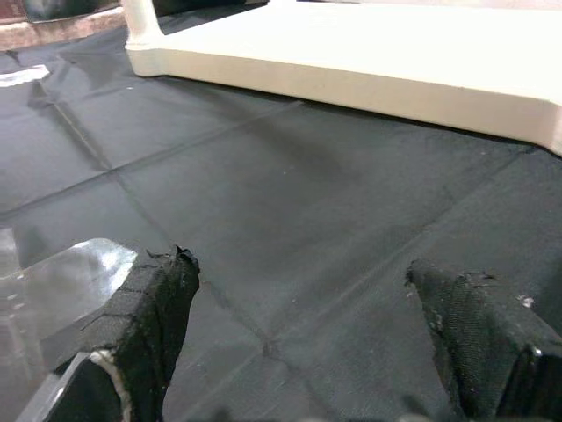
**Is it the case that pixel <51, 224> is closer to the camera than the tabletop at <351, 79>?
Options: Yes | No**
Yes

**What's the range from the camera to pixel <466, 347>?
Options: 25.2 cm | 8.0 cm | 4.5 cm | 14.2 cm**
8.0 cm

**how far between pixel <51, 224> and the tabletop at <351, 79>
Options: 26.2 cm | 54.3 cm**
26.2 cm

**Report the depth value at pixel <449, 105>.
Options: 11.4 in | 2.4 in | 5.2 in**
11.4 in

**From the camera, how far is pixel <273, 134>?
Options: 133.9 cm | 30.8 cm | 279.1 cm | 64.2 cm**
30.8 cm

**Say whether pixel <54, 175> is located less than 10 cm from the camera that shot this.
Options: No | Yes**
No

